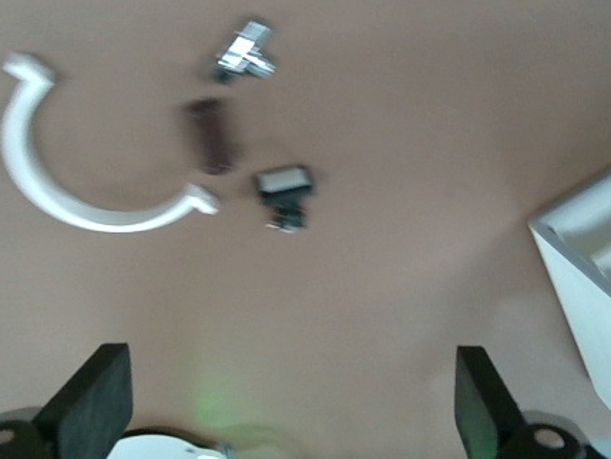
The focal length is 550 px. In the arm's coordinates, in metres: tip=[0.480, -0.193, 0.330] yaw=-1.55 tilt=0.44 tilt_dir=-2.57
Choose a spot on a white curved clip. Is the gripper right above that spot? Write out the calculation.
White curved clip: pixel (24, 166)
Where the gripper would land: (217, 74)
Error right in the image ≈ -0.163 m
Error up in the image ≈ -0.064 m
Image right, in the arm's axes = (cos(yaw), sin(yaw)) = (cos(-1.55), sin(-1.55)) = (0.021, -1.000)
Image up, in the arm's axes = (-sin(yaw), cos(yaw)) = (1.000, 0.021)
Move = error right × image right + error up × image up = -0.163 × (0.021, -1.000) + (-0.064) × (1.000, 0.021) = (-0.067, 0.162) m
New position = tip + move = (0.480, -0.193) + (-0.067, 0.162) = (0.413, -0.031) m
Distance to move = √((-0.067)² + 0.162²) = 0.175 m
Lined up (within 0.02 m)? 0.175 ≥ 0.02, so no
